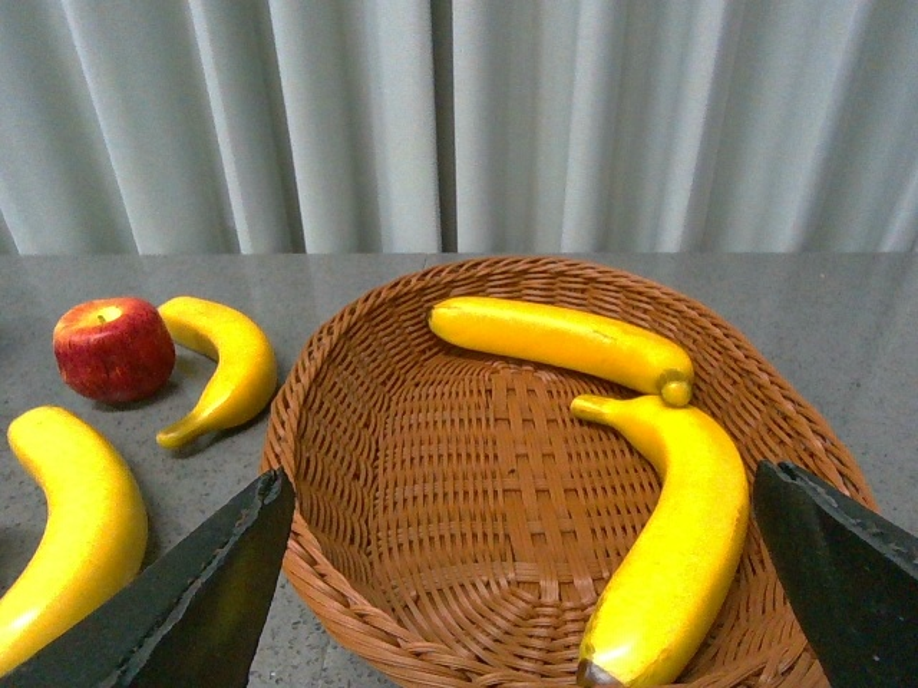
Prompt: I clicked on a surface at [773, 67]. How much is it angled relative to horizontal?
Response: 87 deg

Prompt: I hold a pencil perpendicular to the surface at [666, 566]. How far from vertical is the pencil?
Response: 5 deg

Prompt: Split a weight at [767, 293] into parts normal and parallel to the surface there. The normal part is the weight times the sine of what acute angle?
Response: 90 deg

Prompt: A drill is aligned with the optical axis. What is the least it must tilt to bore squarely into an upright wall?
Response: 29 deg

